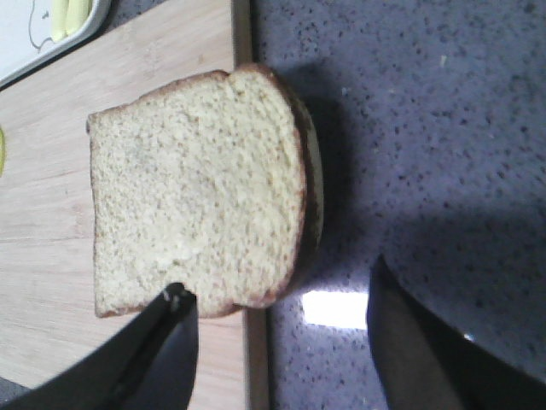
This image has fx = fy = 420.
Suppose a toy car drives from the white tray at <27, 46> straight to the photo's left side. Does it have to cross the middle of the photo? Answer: no
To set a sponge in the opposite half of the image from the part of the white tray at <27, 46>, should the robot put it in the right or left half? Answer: right
